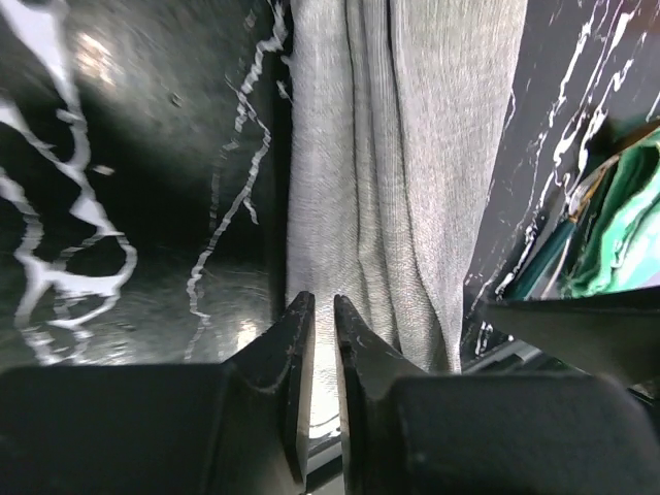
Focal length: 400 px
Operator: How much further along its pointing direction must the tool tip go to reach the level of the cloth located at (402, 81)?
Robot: 3 cm.
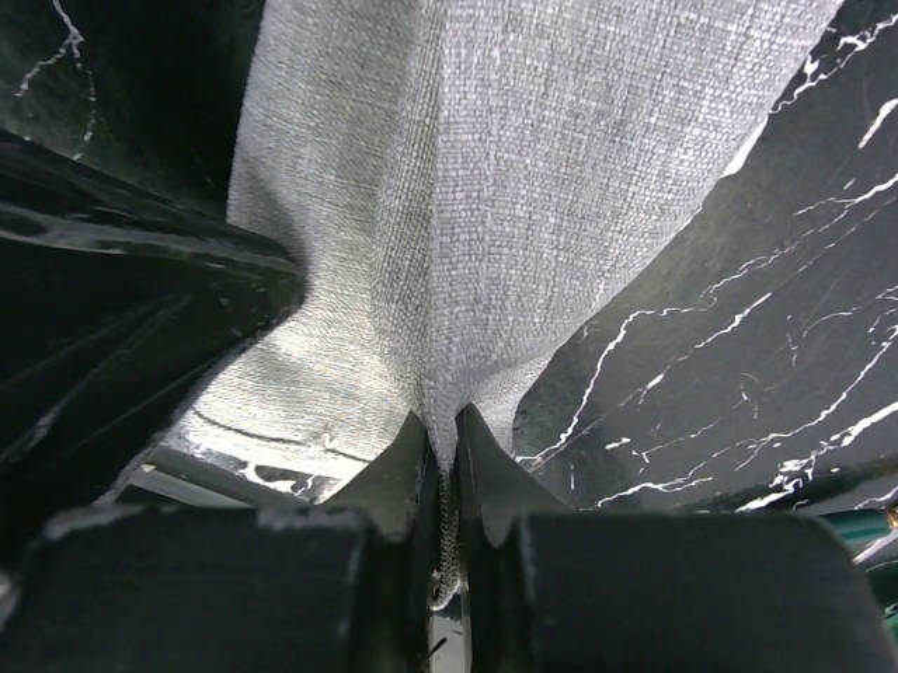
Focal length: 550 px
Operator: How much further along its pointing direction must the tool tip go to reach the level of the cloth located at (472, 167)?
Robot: 1 cm.
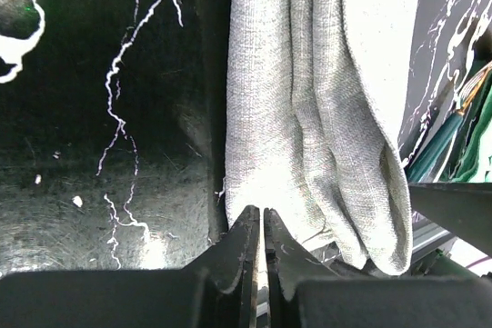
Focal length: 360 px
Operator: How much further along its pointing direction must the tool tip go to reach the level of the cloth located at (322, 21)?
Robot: 4 cm.
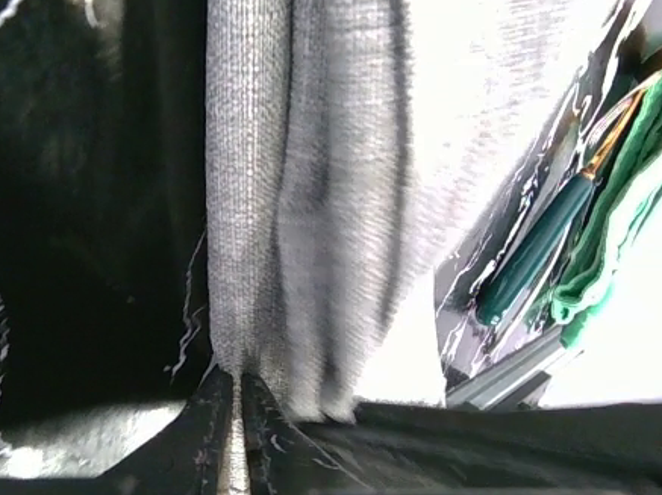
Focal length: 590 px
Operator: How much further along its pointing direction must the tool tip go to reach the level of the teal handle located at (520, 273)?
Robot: 12 cm.
